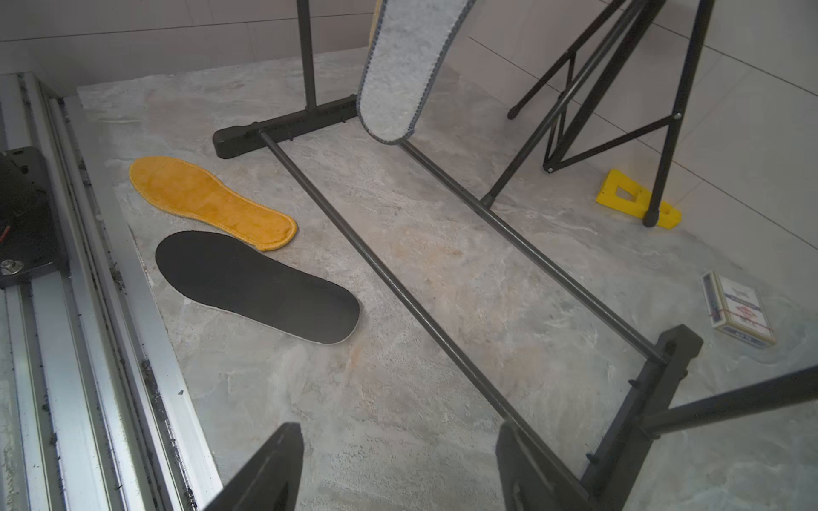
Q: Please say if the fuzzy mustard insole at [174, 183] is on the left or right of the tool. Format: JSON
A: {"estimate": "left"}
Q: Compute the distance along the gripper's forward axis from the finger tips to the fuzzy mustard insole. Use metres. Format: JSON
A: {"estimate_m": 0.319}
